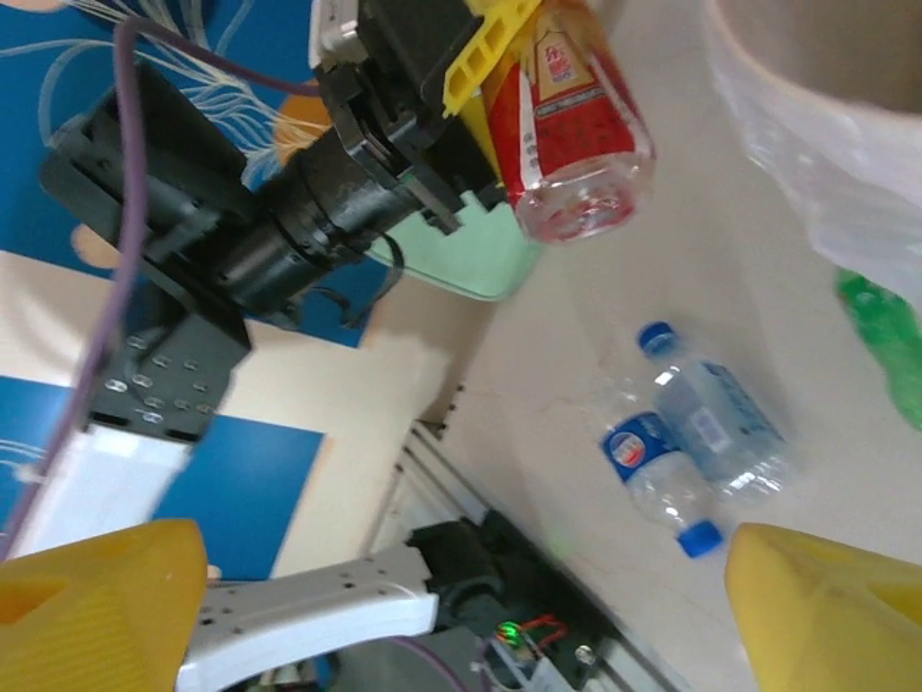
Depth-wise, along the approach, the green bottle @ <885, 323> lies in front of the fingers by 24.4 cm.
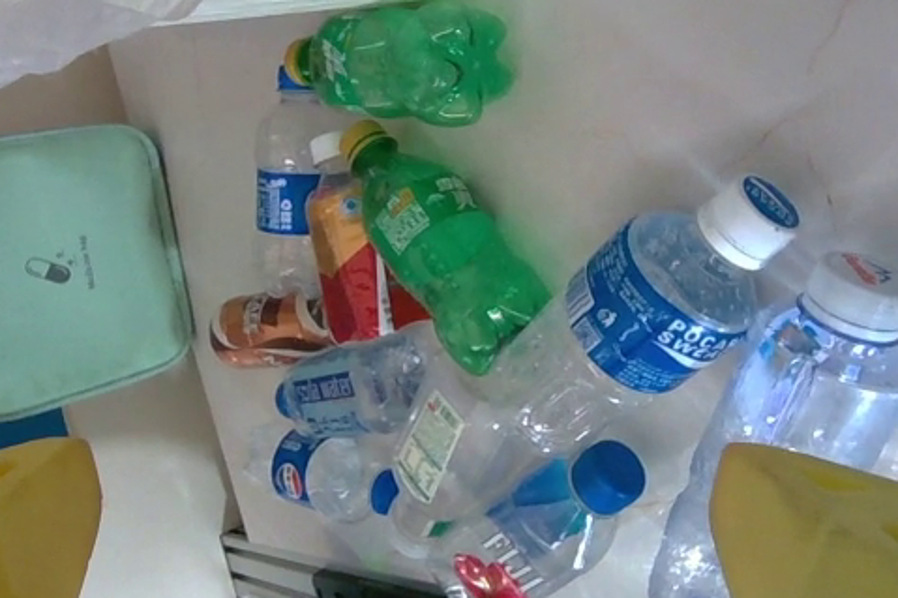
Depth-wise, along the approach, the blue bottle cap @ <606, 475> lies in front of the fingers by 18.1 cm.
